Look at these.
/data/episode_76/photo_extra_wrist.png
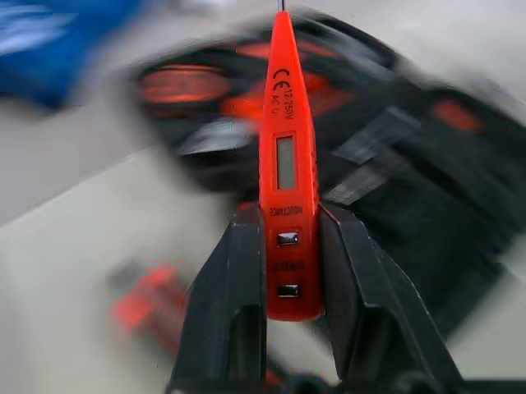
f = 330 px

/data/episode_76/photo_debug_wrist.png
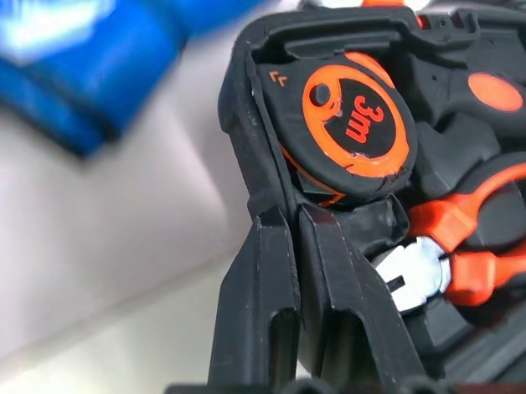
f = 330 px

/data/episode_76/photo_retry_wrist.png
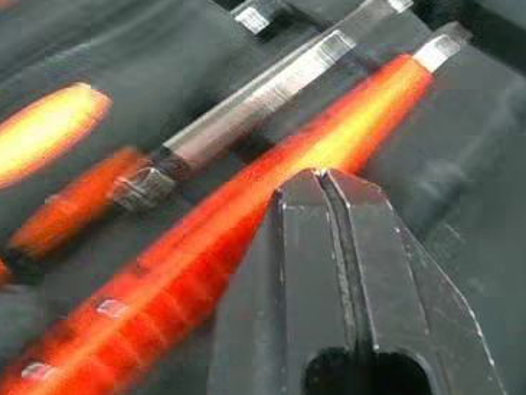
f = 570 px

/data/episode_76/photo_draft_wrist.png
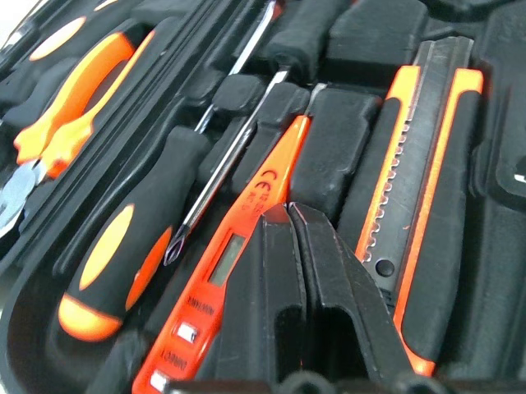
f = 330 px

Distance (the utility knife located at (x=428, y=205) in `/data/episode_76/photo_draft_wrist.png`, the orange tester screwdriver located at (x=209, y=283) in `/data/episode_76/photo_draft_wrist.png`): 6.9 cm
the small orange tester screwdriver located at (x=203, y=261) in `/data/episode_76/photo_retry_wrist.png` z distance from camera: 10.2 cm
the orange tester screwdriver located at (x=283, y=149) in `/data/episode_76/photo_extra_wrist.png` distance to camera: 9.7 cm
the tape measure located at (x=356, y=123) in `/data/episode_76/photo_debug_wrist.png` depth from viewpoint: 11.2 cm
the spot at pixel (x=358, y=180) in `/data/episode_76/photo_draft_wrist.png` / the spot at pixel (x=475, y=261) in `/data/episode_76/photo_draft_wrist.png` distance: 4.0 cm
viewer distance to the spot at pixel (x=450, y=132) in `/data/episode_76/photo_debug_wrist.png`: 13.5 cm
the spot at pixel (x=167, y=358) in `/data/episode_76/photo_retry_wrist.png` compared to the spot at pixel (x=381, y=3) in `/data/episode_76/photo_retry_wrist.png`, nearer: the spot at pixel (x=167, y=358) in `/data/episode_76/photo_retry_wrist.png`
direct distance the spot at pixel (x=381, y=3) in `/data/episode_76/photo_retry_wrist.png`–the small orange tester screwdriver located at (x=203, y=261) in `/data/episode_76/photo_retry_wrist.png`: 8.1 cm
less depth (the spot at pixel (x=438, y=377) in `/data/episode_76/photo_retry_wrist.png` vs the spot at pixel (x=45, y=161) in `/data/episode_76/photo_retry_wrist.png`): the spot at pixel (x=438, y=377) in `/data/episode_76/photo_retry_wrist.png`
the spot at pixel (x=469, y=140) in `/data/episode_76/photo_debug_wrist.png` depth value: 13.7 cm
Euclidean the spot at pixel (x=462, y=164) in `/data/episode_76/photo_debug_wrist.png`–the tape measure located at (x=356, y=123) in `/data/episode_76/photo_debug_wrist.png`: 5.3 cm
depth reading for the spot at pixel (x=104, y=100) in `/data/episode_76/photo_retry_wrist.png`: 12.1 cm
